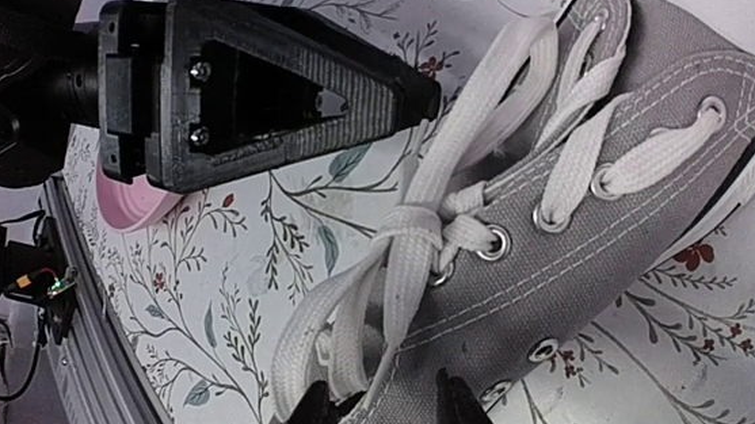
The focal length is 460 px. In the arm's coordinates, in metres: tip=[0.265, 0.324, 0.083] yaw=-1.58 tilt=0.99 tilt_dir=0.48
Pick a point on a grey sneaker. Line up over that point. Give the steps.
Grey sneaker: at (651, 113)
Spot straight below the gripper: (430, 388)
Offset right in the image ~ 0.064 m
Offset up in the image ~ 0.059 m
Image right, in the arm's axes = (cos(yaw), sin(yaw)) = (cos(-1.58), sin(-1.58)) = (-0.009, -1.000)
Image up, in the arm's axes = (-sin(yaw), cos(yaw)) = (1.000, -0.009)
Move = offset right * image right + offset up * image up = 0.064 * (-0.009, -1.000) + 0.059 * (1.000, -0.009) = (0.058, -0.065) m
Goal = tip + move = (0.265, 0.324) + (0.058, -0.065) = (0.323, 0.259) m
Distance to move = sqrt(0.058**2 + (-0.065)**2) = 0.087 m
Lined up before moving (within 0.02 m)? 0.087 >= 0.02, so no
